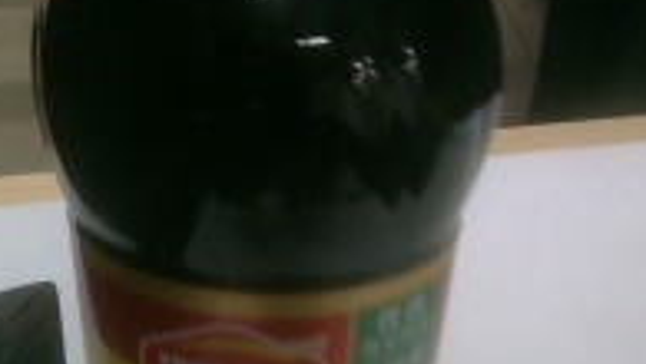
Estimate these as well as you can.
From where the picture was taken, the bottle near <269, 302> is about 9 centimetres away.
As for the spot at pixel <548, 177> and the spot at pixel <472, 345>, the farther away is the spot at pixel <548, 177>.
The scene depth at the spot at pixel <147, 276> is 9 centimetres.
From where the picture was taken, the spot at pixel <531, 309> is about 33 centimetres away.
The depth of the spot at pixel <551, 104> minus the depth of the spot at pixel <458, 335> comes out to 145 centimetres.
